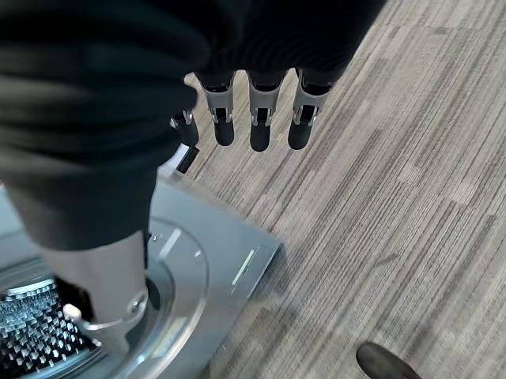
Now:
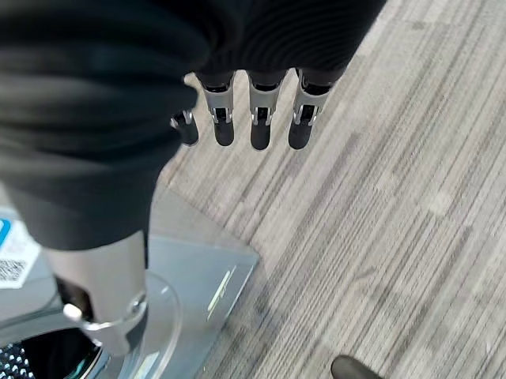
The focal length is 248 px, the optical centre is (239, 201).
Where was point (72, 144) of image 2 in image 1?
on the gripper
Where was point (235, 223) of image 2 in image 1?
[257, 213]
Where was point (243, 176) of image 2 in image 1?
[267, 170]
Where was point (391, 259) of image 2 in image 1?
[413, 246]
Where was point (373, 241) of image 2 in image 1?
[395, 229]
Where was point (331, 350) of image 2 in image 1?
[351, 332]
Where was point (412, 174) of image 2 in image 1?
[434, 165]
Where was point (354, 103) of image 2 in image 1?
[378, 102]
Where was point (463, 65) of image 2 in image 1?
[484, 65]
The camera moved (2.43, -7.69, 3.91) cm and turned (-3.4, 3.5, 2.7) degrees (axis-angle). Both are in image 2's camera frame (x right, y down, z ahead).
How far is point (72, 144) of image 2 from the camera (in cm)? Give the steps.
Match in image 1: it moves with the camera, so can't triangulate
Estimated depth ≈ 4.8 cm
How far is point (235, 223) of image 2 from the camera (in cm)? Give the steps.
Match in image 1: (257, 213)
Lens distortion: small
With the camera's turn undone = (257, 213) rotated by (3.4, -3.5, -2.7) degrees = (242, 198)
Disparity in y = 198 − 223 = -25 px
Pixels from centre = 198 − 201 = -3 px
Depth = (focal length × move down − pixels from centre × move ahead) ÷ disparity = (248 × (-7.69) − (-3) × 3.91) ÷ (-25) = (-1907.12 − (-11.73)) ÷ (-25) = -1895.39 ÷ (-25) = 75.8 cm
